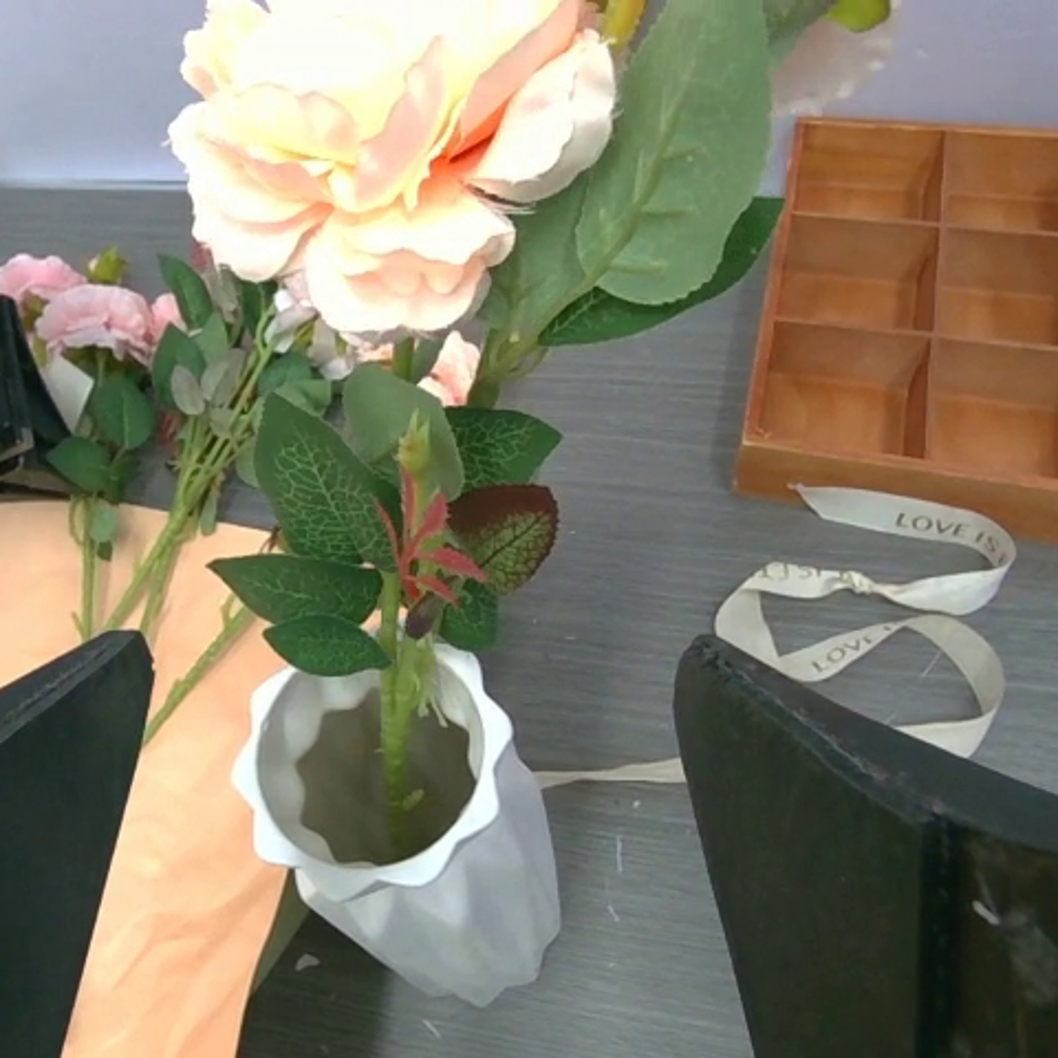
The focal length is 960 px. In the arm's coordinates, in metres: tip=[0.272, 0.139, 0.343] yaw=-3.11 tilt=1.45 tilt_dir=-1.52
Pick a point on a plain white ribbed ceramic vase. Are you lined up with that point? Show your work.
Plain white ribbed ceramic vase: at (450, 913)
Spot straight below the gripper: (481, 842)
Offset right in the picture ≈ -0.011 m
Offset up in the picture ≈ -0.012 m
Picture right, in the arm's axes = (cos(yaw), sin(yaw)) = (cos(-3.11), sin(-3.11)) = (-1.000, -0.032)
Picture up, in the arm's axes = (-sin(yaw), cos(yaw)) = (0.032, -1.000)
Move = offset right · picture right + offset up · picture up = -0.011 · (-1.000, -0.032) + (-0.012) · (0.032, -1.000) = (0.011, 0.012) m
Goal = tip + move = (0.272, 0.139) + (0.011, 0.012) = (0.283, 0.151) m
Length of the move = √(0.011² + 0.012²) = 0.016 m
Lined up (within 0.02 m)? 0.016 < 0.02, so yes
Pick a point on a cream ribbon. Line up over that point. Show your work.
Cream ribbon: at (898, 516)
Spot straight below the gripper: (481, 842)
Offset right in the picture ≈ 0.203 m
Offset up in the picture ≈ 0.212 m
Picture right, in the arm's axes = (cos(yaw), sin(yaw)) = (cos(-3.11), sin(-3.11)) = (-1.000, -0.032)
Picture up, in the arm's axes = (-sin(yaw), cos(yaw)) = (0.032, -1.000)
Move = offset right · picture right + offset up · picture up = 0.203 · (-1.000, -0.032) + 0.212 · (0.032, -1.000) = (-0.196, -0.218) m
Goal = tip + move = (0.272, 0.139) + (-0.196, -0.218) = (0.076, -0.079) m
Length of the move = √((-0.196)² + (-0.218)²) = 0.293 m
Lined up before moving (within 0.02 m)? 0.293 ≥ 0.02, so no
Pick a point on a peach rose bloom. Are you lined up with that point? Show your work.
Peach rose bloom: at (391, 115)
Spot straight below the gripper: (481, 842)
Offset right in the picture ≈ 0.008 m, ignoring height (the point only appears left of the landing spot because of the viewpoint)
Offset up in the picture ≈ 0.055 m
Picture right, in the arm's axes = (cos(yaw), sin(yaw)) = (cos(-3.11), sin(-3.11)) = (-1.000, -0.032)
Picture up, in the arm's axes = (-sin(yaw), cos(yaw)) = (0.032, -1.000)
Move = offset right · picture right + offset up · picture up = 0.008 · (-1.000, -0.032) + 0.055 · (0.032, -1.000) = (-0.006, -0.055) m
Goal = tip + move = (0.272, 0.139) + (-0.006, -0.055) = (0.266, 0.084) m
Length of the move = √((-0.006)² + (-0.055)²) = 0.055 m
Lined up (within 0.02 m)? 0.055 ≥ 0.02, so no
